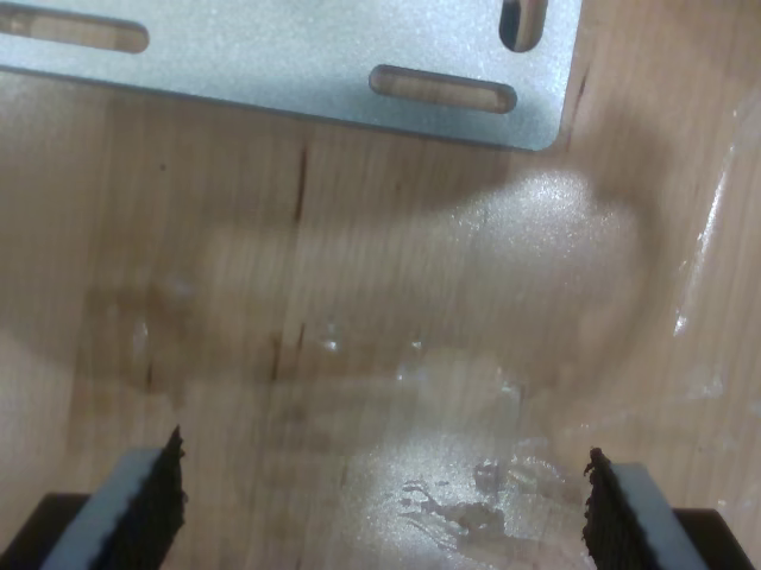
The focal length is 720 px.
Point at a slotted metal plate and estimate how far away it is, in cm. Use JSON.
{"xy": [299, 61], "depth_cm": 15.2}
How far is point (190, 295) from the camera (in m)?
0.16
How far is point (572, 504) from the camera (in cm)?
17.7
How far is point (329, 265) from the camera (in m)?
0.16
